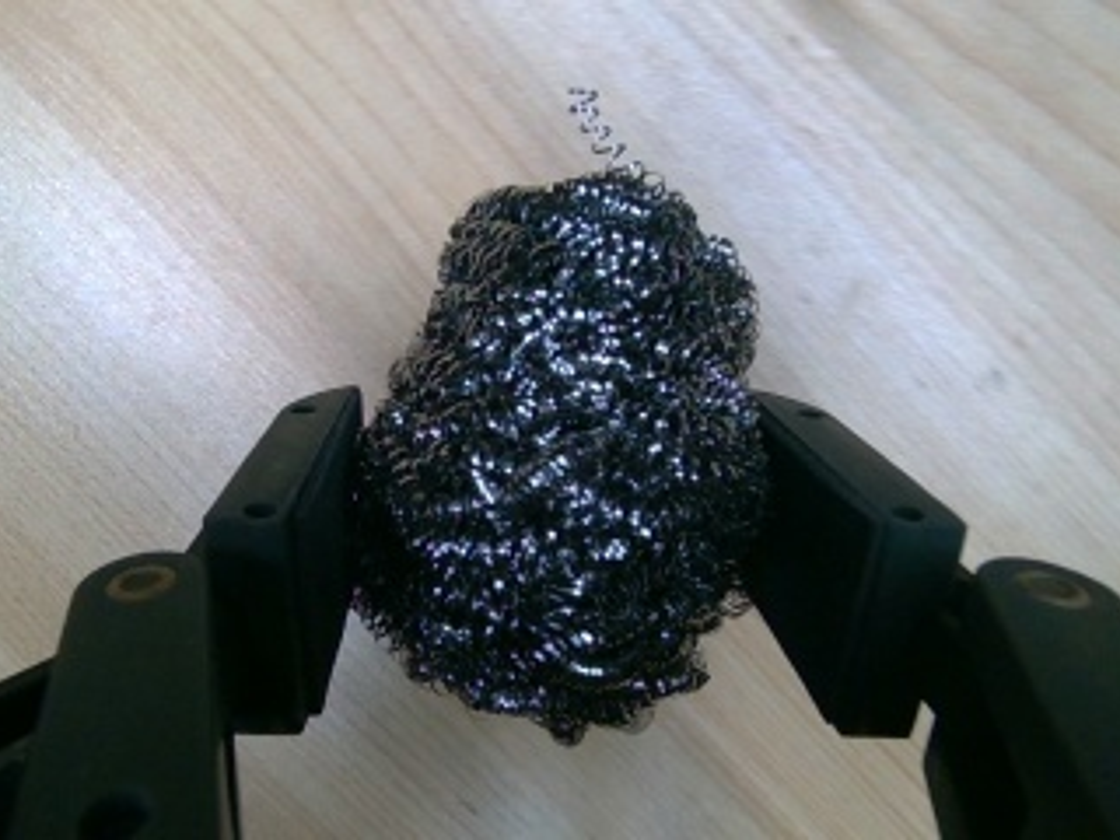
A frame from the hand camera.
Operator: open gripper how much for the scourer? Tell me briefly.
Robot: Close to 45 millimetres.
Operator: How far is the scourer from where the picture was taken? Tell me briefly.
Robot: I'd estimate 77 millimetres.
